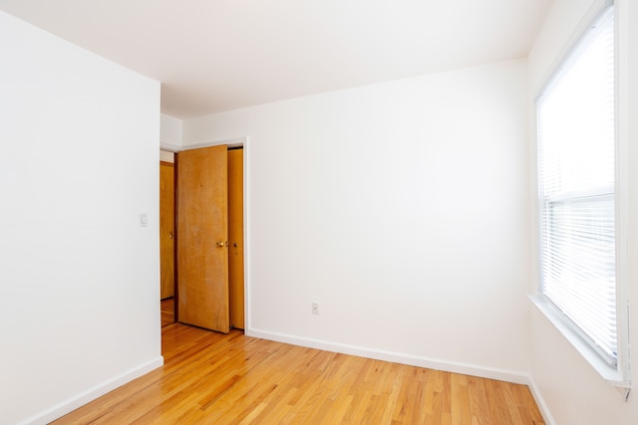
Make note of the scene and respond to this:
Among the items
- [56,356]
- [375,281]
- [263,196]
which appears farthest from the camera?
[263,196]

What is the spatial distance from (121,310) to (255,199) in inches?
61.1

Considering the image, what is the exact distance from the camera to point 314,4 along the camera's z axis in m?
1.66

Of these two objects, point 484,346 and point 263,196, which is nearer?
point 484,346

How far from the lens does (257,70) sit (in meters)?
2.43

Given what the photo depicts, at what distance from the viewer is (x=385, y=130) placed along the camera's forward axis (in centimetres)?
266

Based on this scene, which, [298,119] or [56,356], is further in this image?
[298,119]

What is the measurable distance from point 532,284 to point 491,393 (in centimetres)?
84

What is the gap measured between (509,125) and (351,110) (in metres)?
1.30

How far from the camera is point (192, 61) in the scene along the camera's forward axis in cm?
229

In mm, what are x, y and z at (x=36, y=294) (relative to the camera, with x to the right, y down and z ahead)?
(-1759, 509, 1851)

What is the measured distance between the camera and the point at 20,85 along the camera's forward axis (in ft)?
5.89

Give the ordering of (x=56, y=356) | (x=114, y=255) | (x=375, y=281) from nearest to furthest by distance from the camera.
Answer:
(x=56, y=356), (x=114, y=255), (x=375, y=281)

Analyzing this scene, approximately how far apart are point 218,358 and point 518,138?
313cm

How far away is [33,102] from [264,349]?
2.62m

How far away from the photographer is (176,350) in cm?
290

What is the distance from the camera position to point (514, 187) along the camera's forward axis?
226 cm

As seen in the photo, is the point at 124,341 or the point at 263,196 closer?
the point at 124,341

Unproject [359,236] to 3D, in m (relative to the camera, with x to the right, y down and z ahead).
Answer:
(0.38, 0.22, 2.77)

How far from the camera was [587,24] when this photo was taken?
1236 mm

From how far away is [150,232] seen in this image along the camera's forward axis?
2545 millimetres

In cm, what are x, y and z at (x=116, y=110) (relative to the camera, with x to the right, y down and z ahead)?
(-158, -79, 231)

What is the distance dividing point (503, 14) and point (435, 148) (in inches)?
38.6
